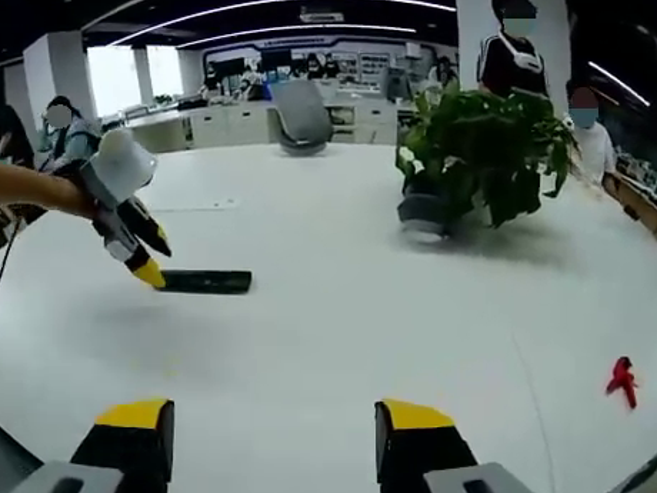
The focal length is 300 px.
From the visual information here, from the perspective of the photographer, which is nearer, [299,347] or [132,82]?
[299,347]

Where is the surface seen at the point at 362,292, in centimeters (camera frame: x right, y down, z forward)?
(4.6, 6.0, 40.1)

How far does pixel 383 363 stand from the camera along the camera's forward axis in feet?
0.997

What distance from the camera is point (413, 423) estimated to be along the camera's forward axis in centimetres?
9.0

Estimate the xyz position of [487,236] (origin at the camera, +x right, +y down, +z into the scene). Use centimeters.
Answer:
(31.9, -2.4, 54.3)

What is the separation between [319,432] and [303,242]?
0.322 m

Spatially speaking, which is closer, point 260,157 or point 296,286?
point 296,286

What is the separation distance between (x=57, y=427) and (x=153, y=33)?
19.780 ft

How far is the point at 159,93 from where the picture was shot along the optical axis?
4.293m

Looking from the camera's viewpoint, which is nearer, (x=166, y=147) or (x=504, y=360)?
(x=504, y=360)

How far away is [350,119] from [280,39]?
11.552 feet

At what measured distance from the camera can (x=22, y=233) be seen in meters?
0.566

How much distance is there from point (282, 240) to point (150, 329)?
0.850 ft

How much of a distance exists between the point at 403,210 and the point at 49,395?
595mm

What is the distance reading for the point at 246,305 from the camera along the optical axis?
0.372 m

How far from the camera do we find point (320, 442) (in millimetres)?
225

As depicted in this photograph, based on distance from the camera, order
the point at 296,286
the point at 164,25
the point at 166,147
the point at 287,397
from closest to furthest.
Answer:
the point at 287,397 → the point at 296,286 → the point at 166,147 → the point at 164,25

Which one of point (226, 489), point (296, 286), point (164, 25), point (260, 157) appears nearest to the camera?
point (226, 489)

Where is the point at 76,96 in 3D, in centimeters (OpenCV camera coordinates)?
(-331.8, -222.0, 269.6)

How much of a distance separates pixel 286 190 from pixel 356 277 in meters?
0.354

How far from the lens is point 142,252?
0.317 m

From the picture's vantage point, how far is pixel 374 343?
32.7cm

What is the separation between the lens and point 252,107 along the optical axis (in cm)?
241.7
